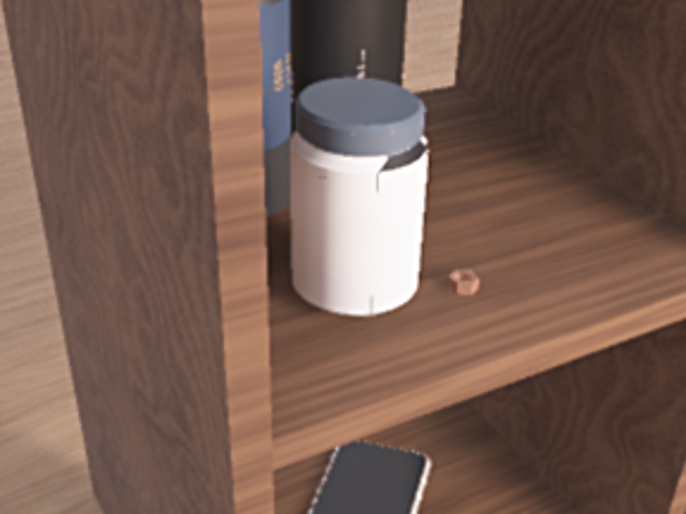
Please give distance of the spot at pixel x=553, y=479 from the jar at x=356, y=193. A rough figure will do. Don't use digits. Thirty-nine centimetres
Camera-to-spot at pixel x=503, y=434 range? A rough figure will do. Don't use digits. Seventy-seven centimetres
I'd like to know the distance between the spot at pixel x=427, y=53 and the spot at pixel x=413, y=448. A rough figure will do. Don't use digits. Ninety-five centimetres
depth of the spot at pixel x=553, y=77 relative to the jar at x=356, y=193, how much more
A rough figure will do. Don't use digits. Nineteen centimetres
